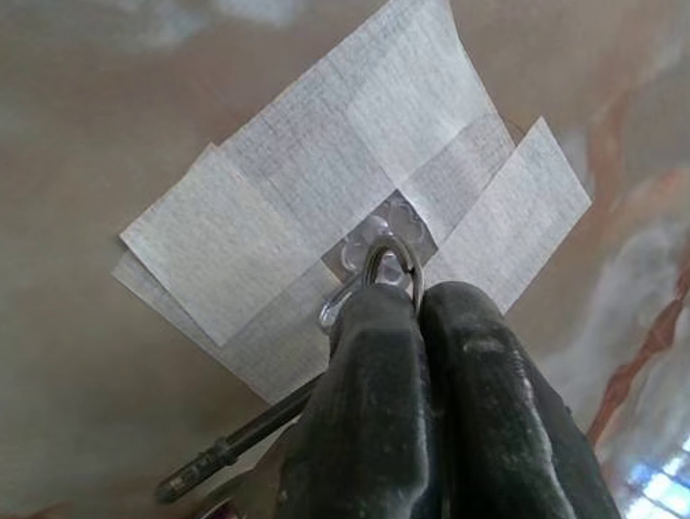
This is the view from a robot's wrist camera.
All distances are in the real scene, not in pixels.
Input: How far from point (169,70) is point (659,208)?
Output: Roughly 14.8 cm
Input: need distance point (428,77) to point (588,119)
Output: Roughly 5.2 cm
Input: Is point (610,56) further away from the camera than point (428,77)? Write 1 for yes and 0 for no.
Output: 1
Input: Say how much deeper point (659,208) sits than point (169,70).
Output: Roughly 6.8 cm
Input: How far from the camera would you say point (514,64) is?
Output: Roughly 13.1 cm
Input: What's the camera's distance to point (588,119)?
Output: Roughly 14.6 cm
